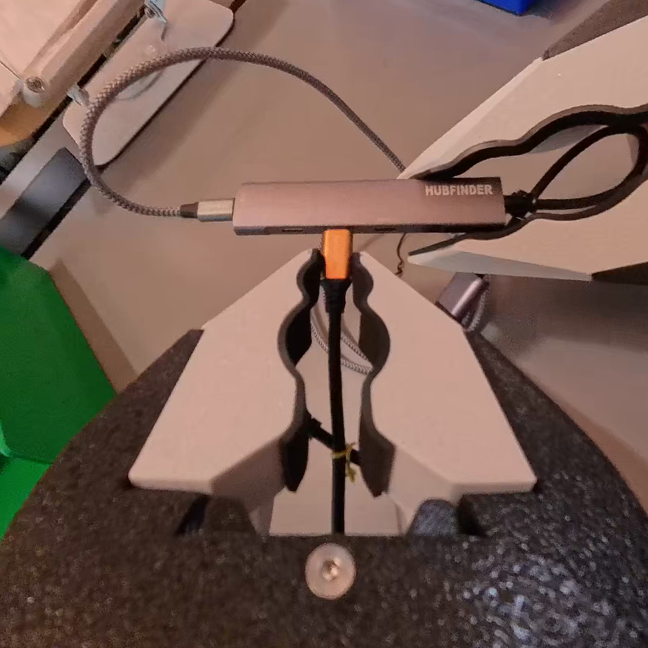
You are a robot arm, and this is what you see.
<question>Depth to the spot at pixel (x=42, y=130), please.</question>
<answer>174.0 cm</answer>
<question>What depth would a depth sensor at the camera report for the spot at pixel (x=20, y=495)?</question>
<answer>32.5 cm</answer>
<question>Under 10 cm from the camera, the spot at pixel (x=434, y=393)? Answer yes or no.</question>
<answer>yes</answer>
<question>need distance the spot at pixel (x=20, y=495) to the spot at pixel (x=434, y=393)</question>
<answer>37.1 cm</answer>
<question>Give the range difference of the spot at pixel (x=335, y=327) relative to the spot at pixel (x=265, y=326).</question>
<answer>5.2 cm</answer>
<question>Identify whichever of the spot at pixel (x=591, y=78) and the spot at pixel (x=346, y=405) lies farther from the camera.</question>
<answer>the spot at pixel (x=346, y=405)</answer>
<question>If you measured straight from the spot at pixel (x=591, y=78) to the spot at pixel (x=42, y=130) with a ruler, what would you get?</question>
<answer>223.5 cm</answer>
